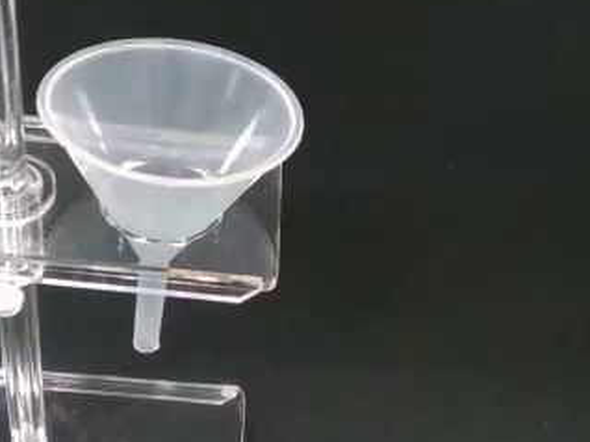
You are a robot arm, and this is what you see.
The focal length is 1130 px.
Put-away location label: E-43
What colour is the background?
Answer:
The background is black.
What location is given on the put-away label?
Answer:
E-43
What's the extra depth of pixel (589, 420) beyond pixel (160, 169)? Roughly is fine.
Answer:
around 18 cm
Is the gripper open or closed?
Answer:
No gripper is visible in this photo, so I can't tell.
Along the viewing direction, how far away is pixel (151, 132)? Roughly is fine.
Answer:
around 41 cm
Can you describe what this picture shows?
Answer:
A translucent plastic funnel sits in a hole in a clear shelf, with its stem hanging down below. The shelf is attached to a clear upright post on the left, and part of another clear shelf shows lower down. The background is almost entirely black.
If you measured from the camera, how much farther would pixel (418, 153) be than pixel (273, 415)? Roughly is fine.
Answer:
around 15 cm
